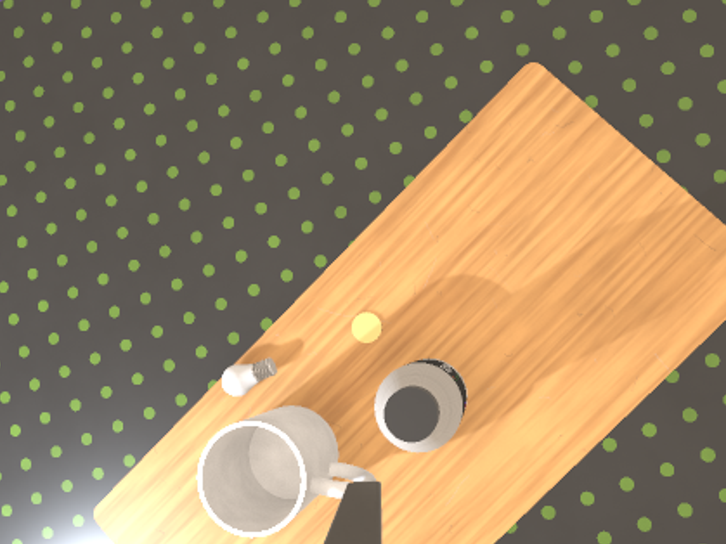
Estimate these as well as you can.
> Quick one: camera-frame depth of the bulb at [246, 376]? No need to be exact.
Somewhere near 50 cm.
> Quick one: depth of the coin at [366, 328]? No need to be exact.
Somewhere near 50 cm.
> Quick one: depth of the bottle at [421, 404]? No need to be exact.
Somewhere near 38 cm.
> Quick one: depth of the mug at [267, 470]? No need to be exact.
Somewhere near 51 cm.
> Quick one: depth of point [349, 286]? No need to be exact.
Somewhere near 51 cm.
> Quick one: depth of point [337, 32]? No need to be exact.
Somewhere near 53 cm.
